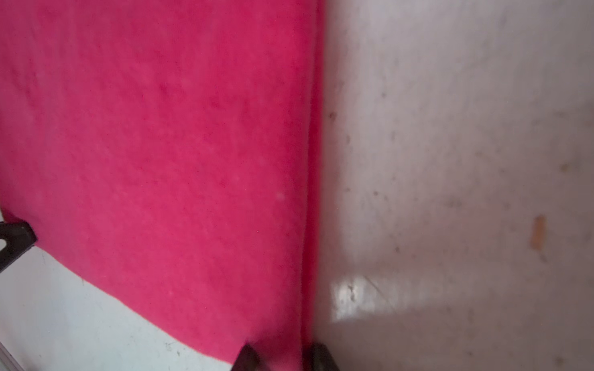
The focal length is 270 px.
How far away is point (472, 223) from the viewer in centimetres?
6.4

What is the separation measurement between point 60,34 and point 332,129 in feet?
0.38

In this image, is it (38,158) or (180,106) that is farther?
(38,158)

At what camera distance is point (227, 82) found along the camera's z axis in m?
0.07

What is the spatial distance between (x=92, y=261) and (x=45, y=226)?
64mm

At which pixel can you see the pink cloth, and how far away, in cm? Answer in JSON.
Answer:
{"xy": [143, 133], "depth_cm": 9.2}

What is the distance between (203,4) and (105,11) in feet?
0.15

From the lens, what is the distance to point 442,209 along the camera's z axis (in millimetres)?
67

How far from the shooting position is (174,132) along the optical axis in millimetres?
85

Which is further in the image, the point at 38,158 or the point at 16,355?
the point at 16,355

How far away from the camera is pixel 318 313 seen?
3.54 inches

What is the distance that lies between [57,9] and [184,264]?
0.349 ft

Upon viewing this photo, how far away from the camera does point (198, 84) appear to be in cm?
7.6

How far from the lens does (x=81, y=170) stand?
4.80 inches

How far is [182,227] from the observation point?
95 mm

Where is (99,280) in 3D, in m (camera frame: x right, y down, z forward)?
(-0.119, 0.054, 0.153)

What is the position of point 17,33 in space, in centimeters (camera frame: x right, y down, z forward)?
(-13.6, -6.9, 12.9)

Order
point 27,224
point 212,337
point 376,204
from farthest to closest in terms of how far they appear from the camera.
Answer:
1. point 27,224
2. point 212,337
3. point 376,204
